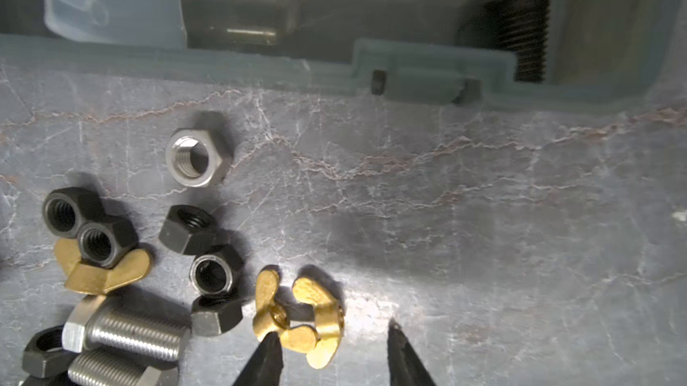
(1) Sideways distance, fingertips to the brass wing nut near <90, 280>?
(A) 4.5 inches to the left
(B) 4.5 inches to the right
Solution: A
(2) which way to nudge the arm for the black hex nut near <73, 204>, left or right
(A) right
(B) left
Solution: B
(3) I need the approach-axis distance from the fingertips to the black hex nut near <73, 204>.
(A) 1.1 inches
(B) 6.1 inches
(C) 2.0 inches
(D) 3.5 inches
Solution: C
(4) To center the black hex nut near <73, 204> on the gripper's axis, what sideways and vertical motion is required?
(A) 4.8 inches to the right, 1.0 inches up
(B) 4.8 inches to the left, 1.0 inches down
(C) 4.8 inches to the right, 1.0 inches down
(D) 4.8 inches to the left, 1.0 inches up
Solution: D
